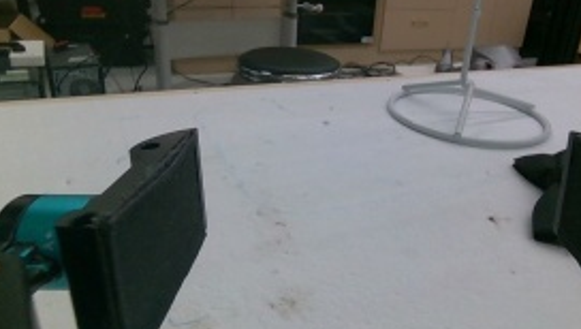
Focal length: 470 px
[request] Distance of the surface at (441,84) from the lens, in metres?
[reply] Depth: 0.449 metres.
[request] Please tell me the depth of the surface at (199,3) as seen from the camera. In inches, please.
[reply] Around 97.5 inches.
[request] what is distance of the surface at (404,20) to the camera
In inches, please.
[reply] Depth: 112.4 inches.
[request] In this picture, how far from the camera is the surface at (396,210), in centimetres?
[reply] The depth is 25.2 centimetres.
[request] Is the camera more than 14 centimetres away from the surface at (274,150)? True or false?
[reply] true
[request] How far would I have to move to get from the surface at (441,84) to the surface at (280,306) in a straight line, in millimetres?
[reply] Somewhere around 333 millimetres.
